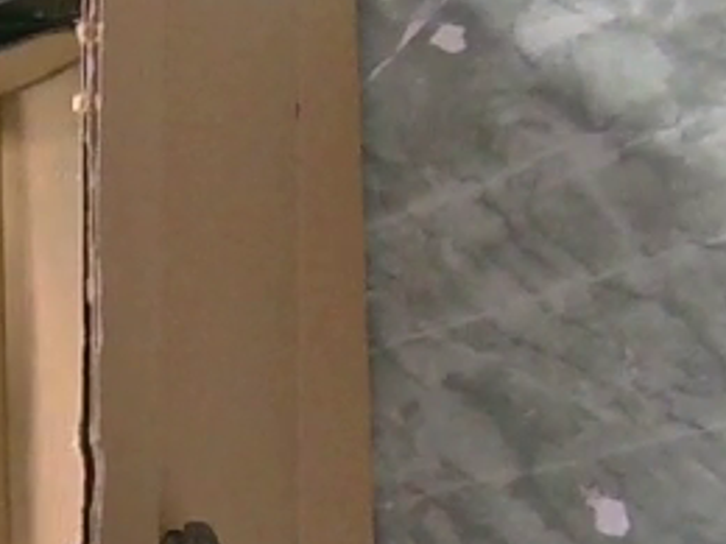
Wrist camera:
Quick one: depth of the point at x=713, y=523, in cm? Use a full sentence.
Measured from the camera, the point at x=713, y=523 is 20.8 cm away.
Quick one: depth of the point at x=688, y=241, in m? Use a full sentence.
In this image, the depth of the point at x=688, y=241 is roughly 0.221 m.
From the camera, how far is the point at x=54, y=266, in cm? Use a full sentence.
Looking through the camera, the point at x=54, y=266 is about 28.9 cm away.
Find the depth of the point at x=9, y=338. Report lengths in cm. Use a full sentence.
The point at x=9, y=338 appears at a camera distance of 29.6 cm.
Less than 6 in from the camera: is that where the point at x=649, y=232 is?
No
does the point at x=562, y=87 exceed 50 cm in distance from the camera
No
